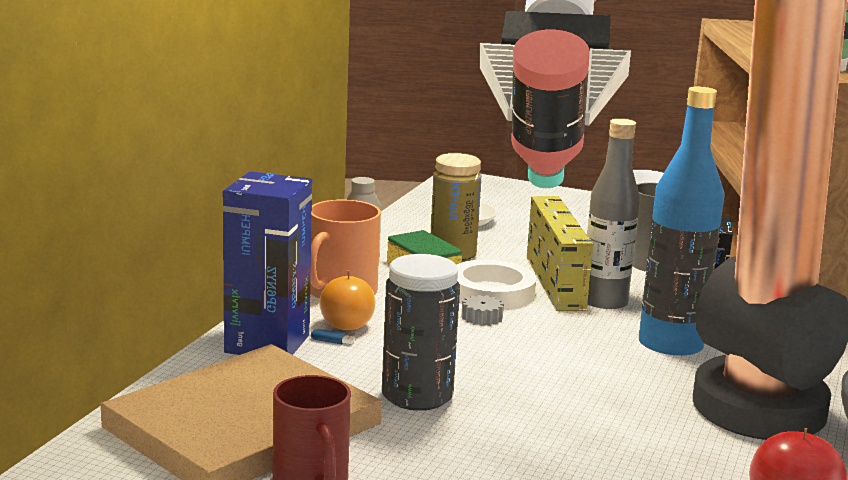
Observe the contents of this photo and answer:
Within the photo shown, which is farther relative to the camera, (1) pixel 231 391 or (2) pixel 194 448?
(1) pixel 231 391

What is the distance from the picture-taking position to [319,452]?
1.069m

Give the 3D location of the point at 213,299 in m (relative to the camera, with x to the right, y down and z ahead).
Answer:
(-0.307, 0.087, 1.800)

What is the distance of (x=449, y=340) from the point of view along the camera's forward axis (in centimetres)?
123.7

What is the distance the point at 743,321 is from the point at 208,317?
33.52 inches

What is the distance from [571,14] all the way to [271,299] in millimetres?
464

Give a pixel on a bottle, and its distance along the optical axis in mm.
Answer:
(549, 102), 950 mm

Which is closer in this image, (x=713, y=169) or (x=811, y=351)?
(x=811, y=351)

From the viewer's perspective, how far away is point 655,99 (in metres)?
4.796

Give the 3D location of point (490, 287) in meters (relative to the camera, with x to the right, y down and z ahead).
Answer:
(0.082, 0.058, 1.516)

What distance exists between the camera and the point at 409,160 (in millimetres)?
4891

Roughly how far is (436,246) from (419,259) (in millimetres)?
352

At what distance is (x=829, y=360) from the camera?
123.7cm

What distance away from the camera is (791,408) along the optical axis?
122.2cm

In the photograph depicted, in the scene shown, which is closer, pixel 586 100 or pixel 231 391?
pixel 586 100

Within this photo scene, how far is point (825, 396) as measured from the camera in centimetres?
125.1

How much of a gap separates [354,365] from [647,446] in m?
0.332

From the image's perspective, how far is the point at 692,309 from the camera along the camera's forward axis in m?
1.394
